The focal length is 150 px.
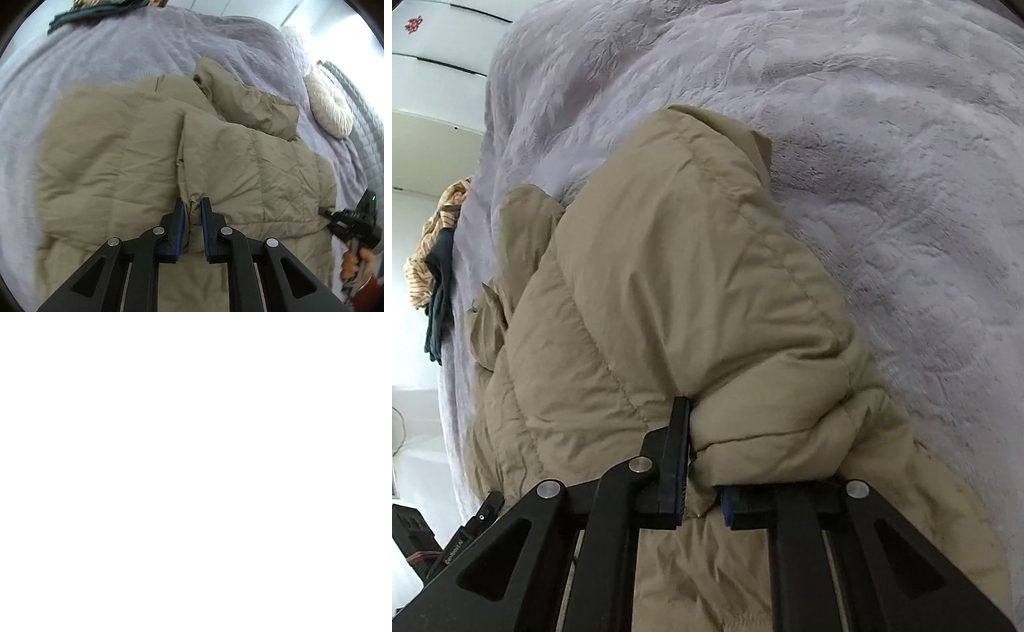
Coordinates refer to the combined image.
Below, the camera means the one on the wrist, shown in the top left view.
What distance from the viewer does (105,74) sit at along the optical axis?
7.52 inches

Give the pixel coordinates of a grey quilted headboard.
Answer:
(360, 115)

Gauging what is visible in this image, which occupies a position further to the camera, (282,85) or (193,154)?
(282,85)

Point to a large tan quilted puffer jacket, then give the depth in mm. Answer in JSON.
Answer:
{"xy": [124, 153], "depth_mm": 119}

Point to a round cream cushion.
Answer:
(329,108)

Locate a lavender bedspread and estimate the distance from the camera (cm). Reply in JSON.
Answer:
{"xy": [115, 53], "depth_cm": 22.1}

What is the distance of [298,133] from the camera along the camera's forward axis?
36.1 centimetres

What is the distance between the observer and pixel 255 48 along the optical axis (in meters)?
0.40

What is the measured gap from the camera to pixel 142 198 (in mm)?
115

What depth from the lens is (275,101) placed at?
259 millimetres

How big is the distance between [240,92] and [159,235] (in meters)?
0.22

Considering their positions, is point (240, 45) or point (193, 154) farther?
point (240, 45)

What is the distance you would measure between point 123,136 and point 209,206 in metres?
0.10

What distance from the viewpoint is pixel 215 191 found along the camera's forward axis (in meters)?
0.13

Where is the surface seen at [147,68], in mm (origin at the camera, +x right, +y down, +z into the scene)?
(-88, -182, 232)

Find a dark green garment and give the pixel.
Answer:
(91, 14)

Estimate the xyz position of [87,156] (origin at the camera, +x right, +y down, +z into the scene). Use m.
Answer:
(-0.091, -0.006, 0.103)

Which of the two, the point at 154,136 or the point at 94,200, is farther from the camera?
the point at 154,136

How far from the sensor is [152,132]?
13.5cm

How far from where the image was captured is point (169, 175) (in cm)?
12.8

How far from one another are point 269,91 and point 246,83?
0.440 feet

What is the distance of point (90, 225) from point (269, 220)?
17.9 centimetres
